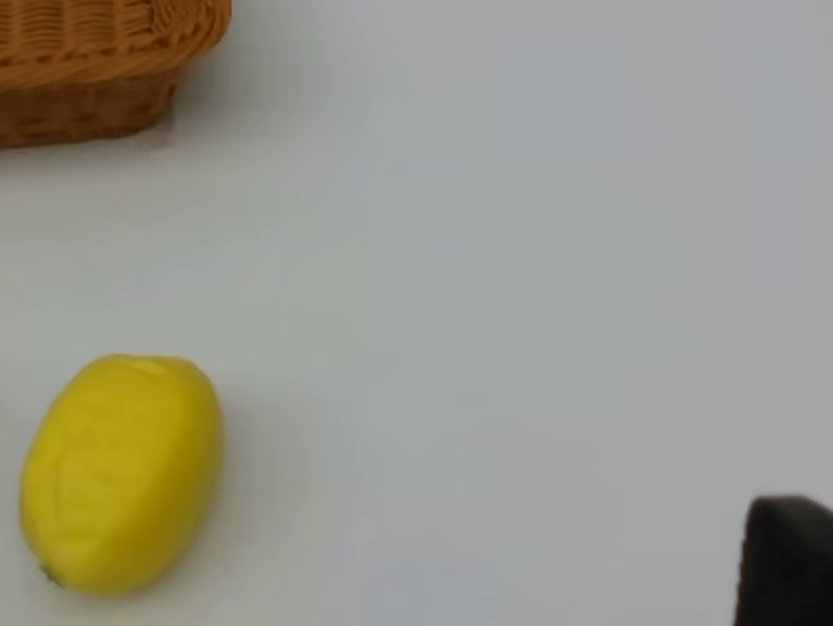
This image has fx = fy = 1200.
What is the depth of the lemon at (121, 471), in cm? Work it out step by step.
Physical span ≈ 8.1 cm
Endpoints: (81, 591), (160, 356)
Span in the image = √((160 − 81)² + (591 − 356)²) = 248 px
Distance from the camera = focal length × physical span ÷ span in the image = 1200 × 8.1 ÷ 248 = 39.2 cm
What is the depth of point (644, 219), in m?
0.51
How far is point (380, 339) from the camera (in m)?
0.47
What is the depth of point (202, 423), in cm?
39.6
